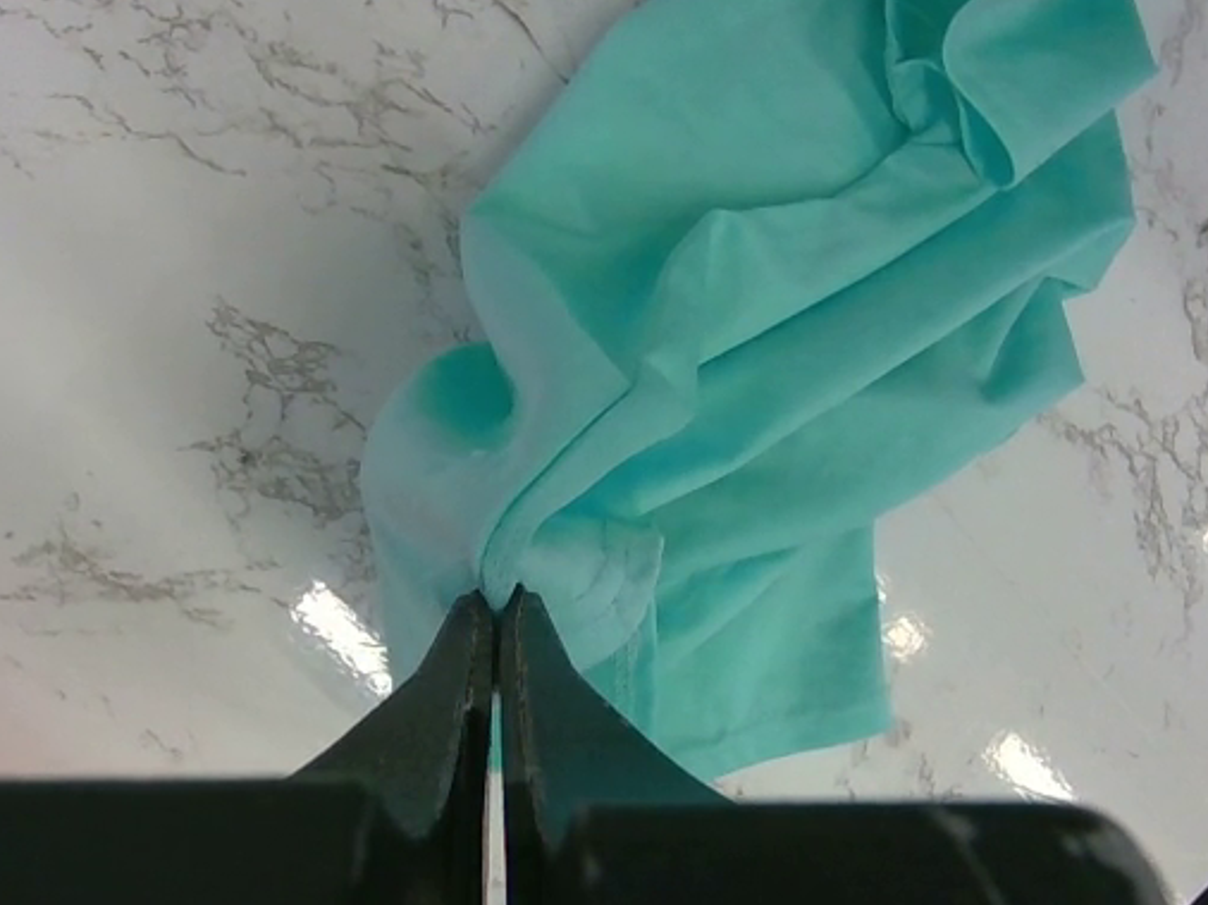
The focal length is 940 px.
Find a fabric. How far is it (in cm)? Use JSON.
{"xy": [772, 263], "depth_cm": 32.2}
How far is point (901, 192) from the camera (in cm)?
33.2
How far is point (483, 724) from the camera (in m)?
0.097
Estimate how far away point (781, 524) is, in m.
0.332
